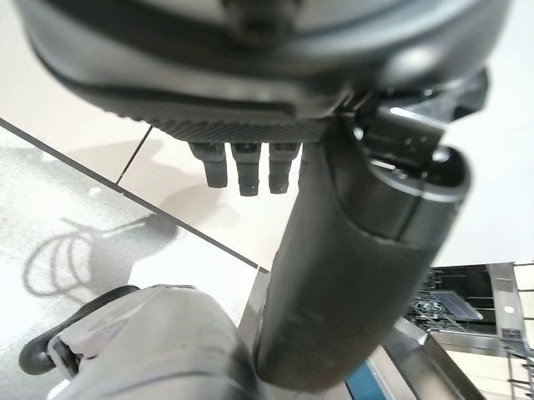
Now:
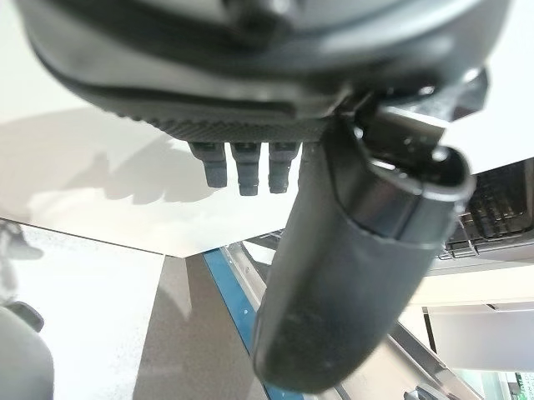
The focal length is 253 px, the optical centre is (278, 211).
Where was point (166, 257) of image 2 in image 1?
[259, 273]
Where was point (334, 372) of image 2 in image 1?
on the gripper
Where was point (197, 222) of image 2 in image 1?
hidden
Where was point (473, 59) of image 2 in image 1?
on the gripper
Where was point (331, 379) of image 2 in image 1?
on the gripper
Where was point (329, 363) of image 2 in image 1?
on the gripper
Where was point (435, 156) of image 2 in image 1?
on the gripper
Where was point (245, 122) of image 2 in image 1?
on the gripper
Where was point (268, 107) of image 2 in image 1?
on the gripper
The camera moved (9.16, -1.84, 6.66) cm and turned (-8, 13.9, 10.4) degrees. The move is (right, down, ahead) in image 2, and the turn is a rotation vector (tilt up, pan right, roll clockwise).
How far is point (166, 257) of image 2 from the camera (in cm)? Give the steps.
In image 1: (259, 273)
Lens distortion: small
Corrected for the turn = (259, 273) rotated by (8, -13.9, -10.4) degrees = (205, 247)
Shift in x = 205 - 166 = 39 px
Pixels from centre = 205 - 278 = -73 px
Depth = (focal length · move right - pixels from centre · move ahead) / shift = (253 · 9.16 - (-73) · 6.66) / 39 = (2317.48 - (-486.18)) / 39 = 2803.66 / 39 = 71.9 cm
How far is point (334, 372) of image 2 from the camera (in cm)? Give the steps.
In image 1: it moves with the camera, so can't triangulate
Estimated depth ≈ 7.4 cm
